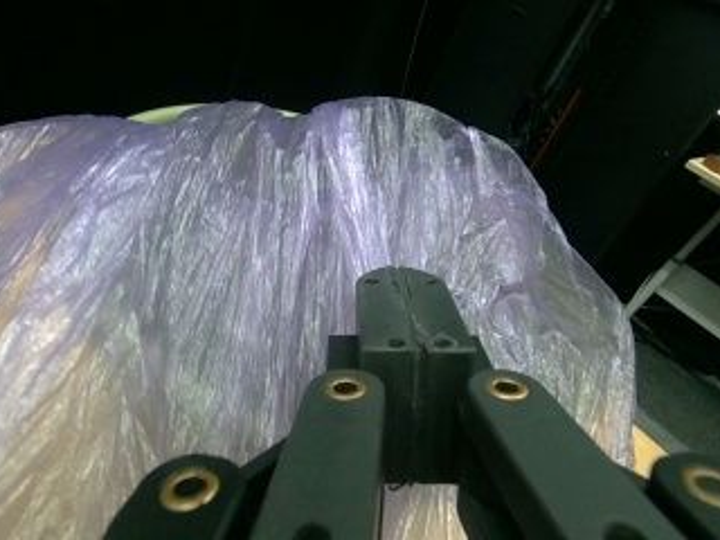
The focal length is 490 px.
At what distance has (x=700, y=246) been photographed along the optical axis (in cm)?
176.6

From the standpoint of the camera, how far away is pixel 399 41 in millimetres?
1519

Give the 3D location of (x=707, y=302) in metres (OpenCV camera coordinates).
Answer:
(1.246, 0.117, 1.755)

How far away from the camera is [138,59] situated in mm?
1367

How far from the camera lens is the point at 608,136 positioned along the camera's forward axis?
69.31 inches

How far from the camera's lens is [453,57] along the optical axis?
1.543 metres

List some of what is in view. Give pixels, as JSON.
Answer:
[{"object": "crinkled purple plastic bag", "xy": [158, 293]}]

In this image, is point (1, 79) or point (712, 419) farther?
point (712, 419)

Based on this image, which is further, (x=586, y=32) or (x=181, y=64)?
(x=586, y=32)

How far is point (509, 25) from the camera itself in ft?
4.828

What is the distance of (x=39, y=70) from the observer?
4.188 feet

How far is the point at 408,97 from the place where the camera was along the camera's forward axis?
163.1 centimetres

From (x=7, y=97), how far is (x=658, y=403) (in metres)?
2.246

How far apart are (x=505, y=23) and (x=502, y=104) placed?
0.237 m

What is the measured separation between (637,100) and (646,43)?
190mm

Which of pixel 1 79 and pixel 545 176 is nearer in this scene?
pixel 1 79

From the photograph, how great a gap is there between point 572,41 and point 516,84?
54.5 cm

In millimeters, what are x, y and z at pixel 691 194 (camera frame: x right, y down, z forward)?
(1132, -258, 1670)
